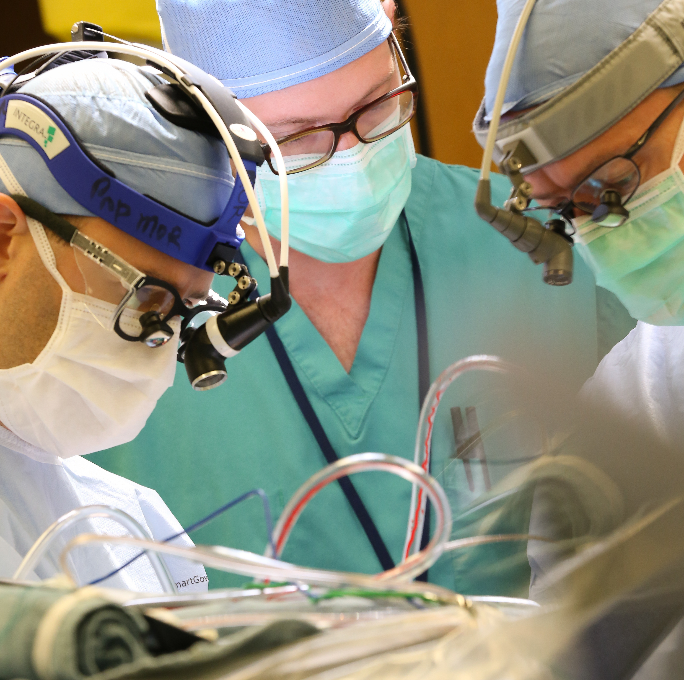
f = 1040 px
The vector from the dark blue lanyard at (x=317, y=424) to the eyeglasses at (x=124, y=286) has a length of 31.8 centimetres.
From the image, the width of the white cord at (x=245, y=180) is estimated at 0.5 centimetres.
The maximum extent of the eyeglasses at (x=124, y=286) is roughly 14.2 centimetres.
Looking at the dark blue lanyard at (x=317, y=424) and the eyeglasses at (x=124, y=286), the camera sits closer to the eyeglasses.
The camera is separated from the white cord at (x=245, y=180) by 69.1 centimetres.
